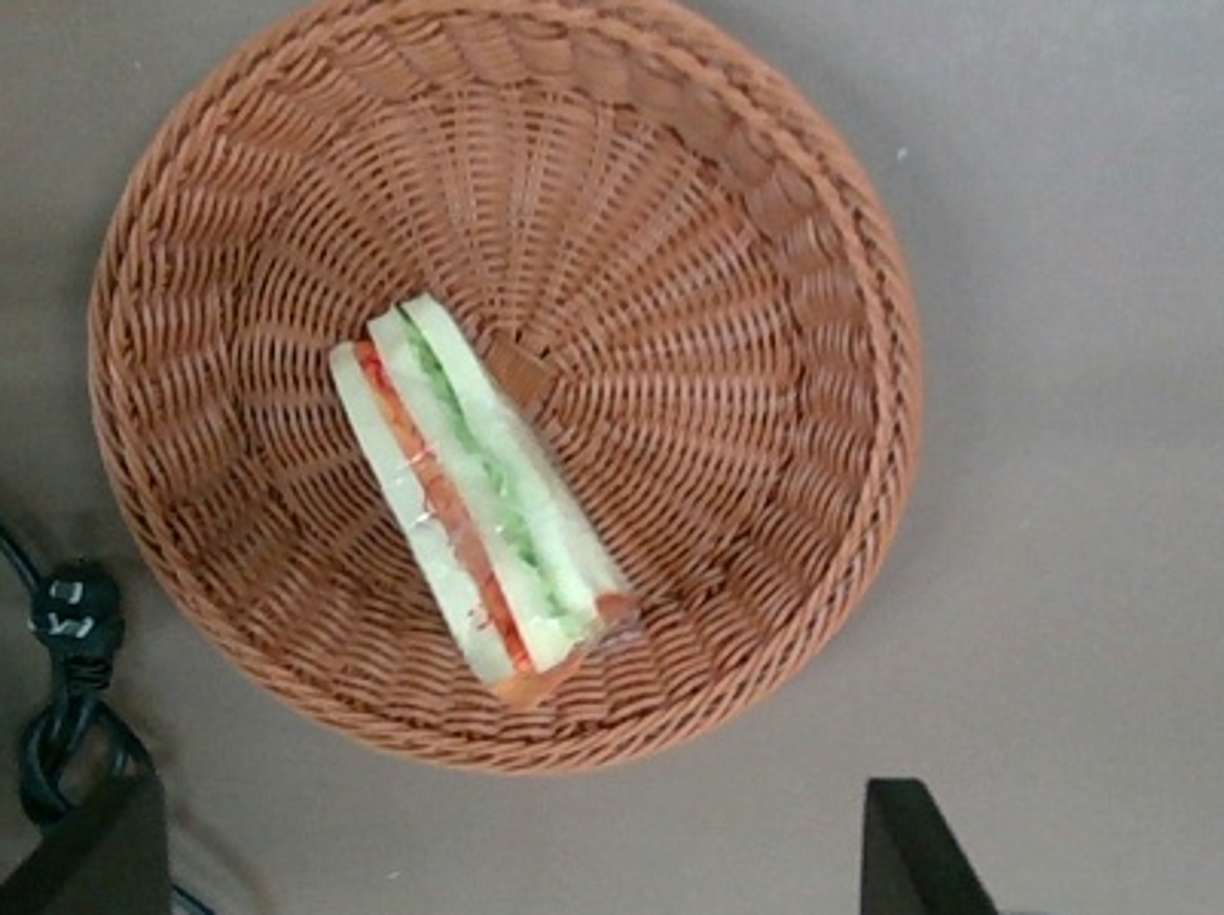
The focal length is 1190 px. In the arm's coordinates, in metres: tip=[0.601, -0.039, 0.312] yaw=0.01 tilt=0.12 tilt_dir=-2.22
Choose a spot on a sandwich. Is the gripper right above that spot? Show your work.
Sandwich: pixel (480, 492)
Going straight down, the gripper lands at: (631, 353)
Error right in the image ≈ -0.046 m
Error up in the image ≈ -0.032 m
Image right, in the arm's axes = (cos(yaw), sin(yaw)) = (cos(0.01), sin(0.01)) = (1.000, 0.010)
Image up, in the arm's axes = (-sin(yaw), cos(yaw)) = (-0.010, 1.000)
Move = error right * image right + error up * image up = -0.046 * (1.000, 0.010) + (-0.032) * (-0.010, 1.000) = (-0.046, -0.032) m
Goal = tip + move = (0.601, -0.039) + (-0.046, -0.032) = (0.555, -0.071) m
Distance to move = sqrt((-0.046)^2 + (-0.032)^2) = 0.056 m
Lined up (within 0.02 m)? 0.056 >= 0.02, so no
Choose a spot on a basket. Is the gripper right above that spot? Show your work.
Basket: pixel (727, 187)
Going straight down, the gripper lands at: (631, 353)
Error right in the image ≈ 0.036 m
Error up in the image ≈ 0.063 m
Image right, in the arm's axes = (cos(yaw), sin(yaw)) = (cos(0.01), sin(0.01)) = (1.000, 0.010)
Image up, in the arm's axes = (-sin(yaw), cos(yaw)) = (-0.010, 1.000)
Move = error right * image right + error up * image up = 0.036 * (1.000, 0.010) + 0.063 * (-0.010, 1.000) = (0.035, 0.063) m
Goal = tip + move = (0.601, -0.039) + (0.035, 0.063) = (0.636, 0.024) m
Distance to move = sqrt(0.035^2 + 0.063^2) = 0.072 m
Lined up (within 0.02 m)? 0.072 >= 0.02, so no
